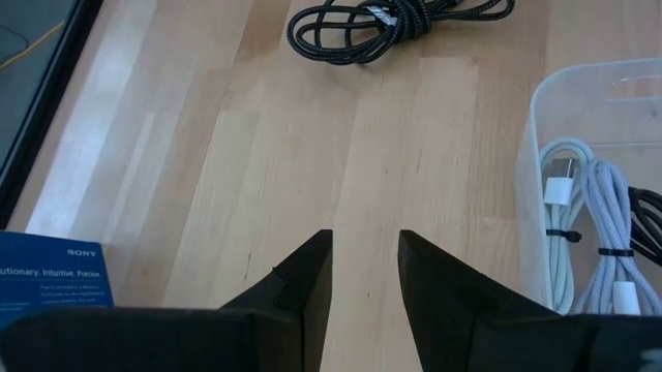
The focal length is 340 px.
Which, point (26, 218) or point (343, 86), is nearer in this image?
point (343, 86)

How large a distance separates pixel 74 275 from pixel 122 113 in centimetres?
18.5

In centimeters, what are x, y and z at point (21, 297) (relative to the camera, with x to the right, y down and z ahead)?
(-23.0, 7.9, 24.4)

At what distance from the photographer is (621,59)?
0.240m

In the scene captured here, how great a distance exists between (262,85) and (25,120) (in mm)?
320

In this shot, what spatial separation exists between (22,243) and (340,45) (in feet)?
1.038

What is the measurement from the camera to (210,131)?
13.01 inches

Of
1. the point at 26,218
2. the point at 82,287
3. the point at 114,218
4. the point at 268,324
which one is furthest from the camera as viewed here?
the point at 26,218

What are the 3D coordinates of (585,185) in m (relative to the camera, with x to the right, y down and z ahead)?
(0.150, -0.002, 0.197)

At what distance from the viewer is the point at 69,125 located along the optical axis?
1.304 feet

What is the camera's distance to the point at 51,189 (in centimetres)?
37.3

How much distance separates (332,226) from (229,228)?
9.4 cm

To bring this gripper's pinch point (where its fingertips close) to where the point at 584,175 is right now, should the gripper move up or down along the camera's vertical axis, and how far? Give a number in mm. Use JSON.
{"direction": "up", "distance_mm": 28}

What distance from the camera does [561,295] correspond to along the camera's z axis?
0.194 metres

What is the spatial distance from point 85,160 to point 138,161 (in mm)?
78

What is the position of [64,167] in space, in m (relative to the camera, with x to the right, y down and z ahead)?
(-0.308, -0.025, 0.378)

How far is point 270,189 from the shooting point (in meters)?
0.291

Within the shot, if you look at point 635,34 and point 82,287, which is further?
point 82,287

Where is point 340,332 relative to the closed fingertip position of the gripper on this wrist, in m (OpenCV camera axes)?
(-0.005, 0.083, 0.130)

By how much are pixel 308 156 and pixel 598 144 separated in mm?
213

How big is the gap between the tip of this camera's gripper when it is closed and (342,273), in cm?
14.9

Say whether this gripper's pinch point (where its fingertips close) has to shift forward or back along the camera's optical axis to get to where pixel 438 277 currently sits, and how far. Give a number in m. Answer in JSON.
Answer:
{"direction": "back", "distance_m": 0.036}

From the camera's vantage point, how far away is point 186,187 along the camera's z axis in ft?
1.045

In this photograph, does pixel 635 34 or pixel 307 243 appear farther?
pixel 635 34

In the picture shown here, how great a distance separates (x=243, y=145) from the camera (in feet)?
1.029

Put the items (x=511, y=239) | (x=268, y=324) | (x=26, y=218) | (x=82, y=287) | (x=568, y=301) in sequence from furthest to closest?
(x=26, y=218) → (x=82, y=287) → (x=511, y=239) → (x=568, y=301) → (x=268, y=324)

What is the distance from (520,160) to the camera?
23.0 cm
